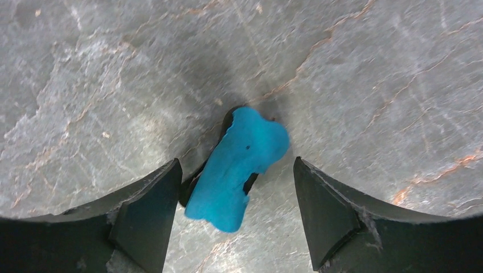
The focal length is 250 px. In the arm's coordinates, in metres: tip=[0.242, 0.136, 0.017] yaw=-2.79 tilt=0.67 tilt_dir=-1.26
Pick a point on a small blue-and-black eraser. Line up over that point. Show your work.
Small blue-and-black eraser: pixel (242, 153)
Where the gripper would land: (237, 164)
Offset right in the picture ≈ 0.003 m
Offset up in the picture ≈ 0.011 m
Picture right, in the arm's axes = (cos(yaw), sin(yaw)) = (cos(-2.79), sin(-2.79)) = (-0.939, -0.344)
Picture up, in the arm's axes = (-sin(yaw), cos(yaw)) = (0.344, -0.939)
Move = offset right * picture right + offset up * picture up = 0.003 * (-0.939, -0.344) + 0.011 * (0.344, -0.939) = (0.001, -0.011) m
New position = tip + move = (0.242, 0.136) + (0.001, -0.011) = (0.243, 0.125) m
Distance to move = sqrt(0.001^2 + (-0.011)^2) = 0.011 m
Already lined up (within 0.02 m)? 0.011 < 0.02, so yes
